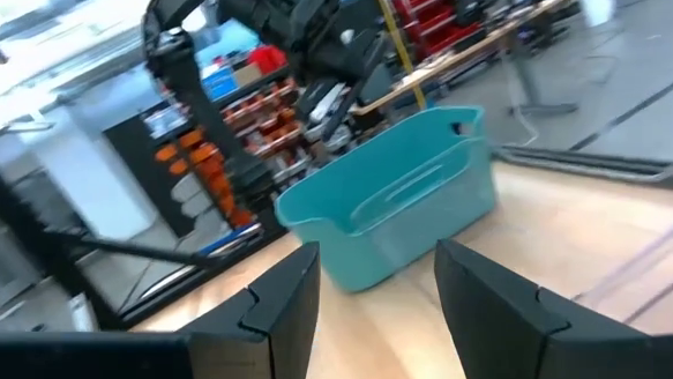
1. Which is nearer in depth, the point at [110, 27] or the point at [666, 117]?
the point at [666, 117]
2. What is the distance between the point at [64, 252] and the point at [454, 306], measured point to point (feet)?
2.6 ft
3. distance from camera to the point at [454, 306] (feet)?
0.3 ft
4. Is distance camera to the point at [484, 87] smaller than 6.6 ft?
no
